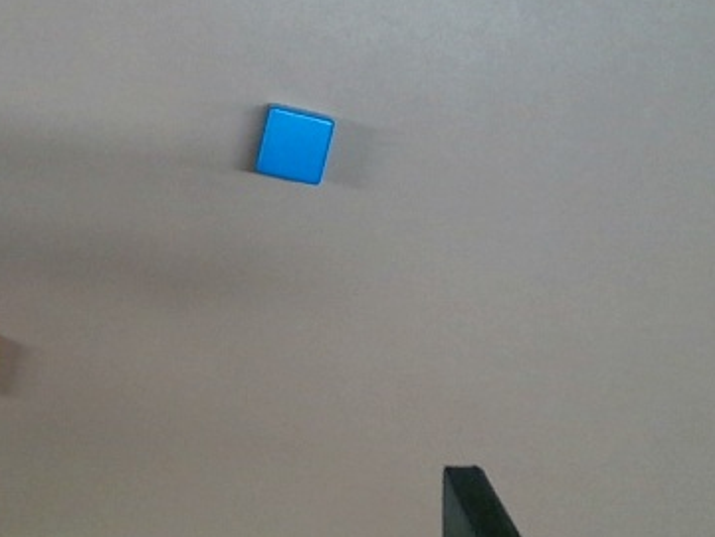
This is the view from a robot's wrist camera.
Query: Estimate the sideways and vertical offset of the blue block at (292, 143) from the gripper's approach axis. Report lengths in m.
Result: right 0.032m, then up 0.055m
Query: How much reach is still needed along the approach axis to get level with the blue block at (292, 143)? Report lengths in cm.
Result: 41.4cm
